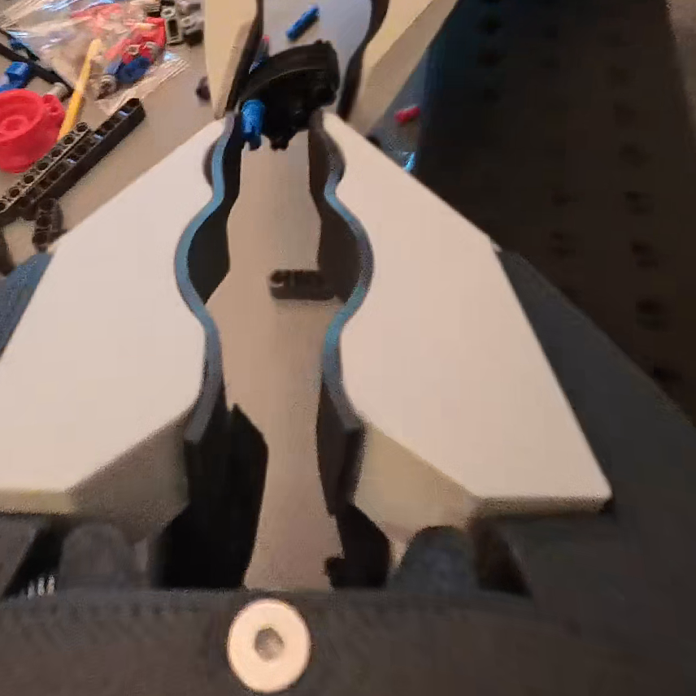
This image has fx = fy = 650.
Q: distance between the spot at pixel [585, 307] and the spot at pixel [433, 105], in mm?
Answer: roughly 98 millimeters
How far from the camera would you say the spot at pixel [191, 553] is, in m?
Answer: Somewhere near 0.19 meters.
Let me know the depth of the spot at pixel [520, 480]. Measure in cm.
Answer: It's 7 centimeters away.
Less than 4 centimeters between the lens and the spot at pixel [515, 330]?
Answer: nope
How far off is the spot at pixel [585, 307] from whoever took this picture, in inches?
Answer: Depth: 8 inches.
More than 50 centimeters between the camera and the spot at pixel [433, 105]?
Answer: nope
